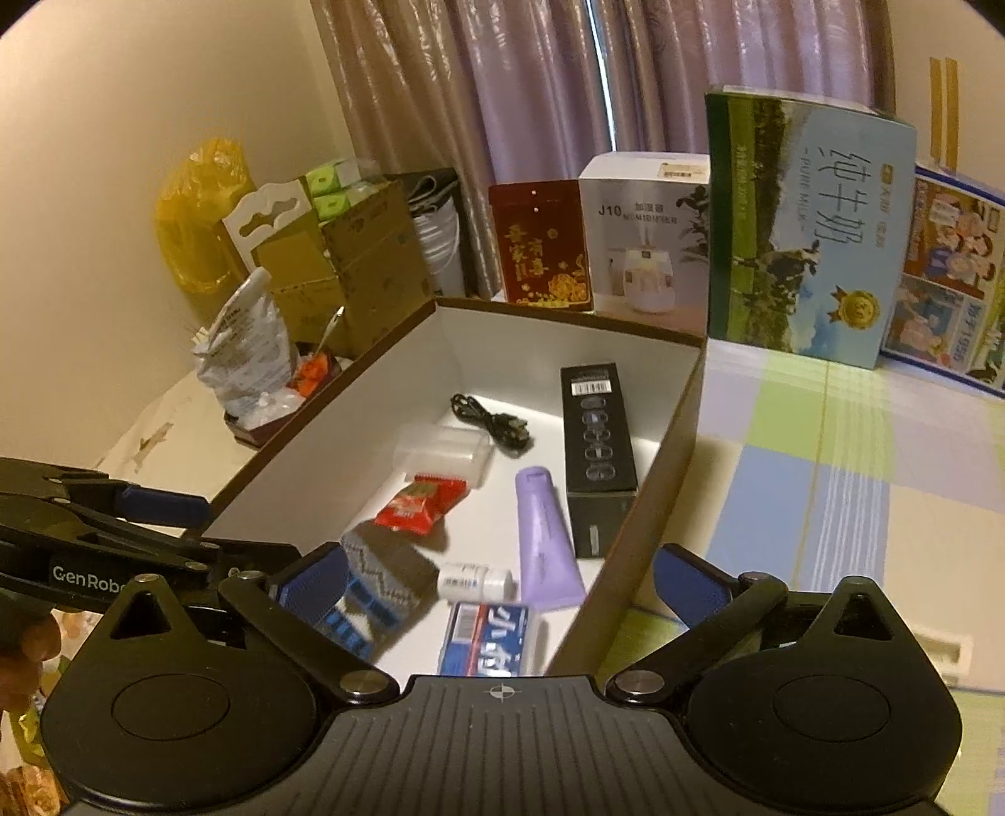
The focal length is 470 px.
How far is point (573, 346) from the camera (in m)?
0.37
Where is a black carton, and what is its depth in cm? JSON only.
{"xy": [602, 483], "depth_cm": 27.7}
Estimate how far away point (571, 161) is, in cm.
127.7
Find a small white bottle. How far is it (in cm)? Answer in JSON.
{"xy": [462, 582], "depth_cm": 30.3}
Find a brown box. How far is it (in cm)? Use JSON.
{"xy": [326, 474], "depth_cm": 35.6}
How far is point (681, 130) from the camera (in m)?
1.04
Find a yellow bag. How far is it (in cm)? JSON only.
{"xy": [211, 182], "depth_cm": 106.2}
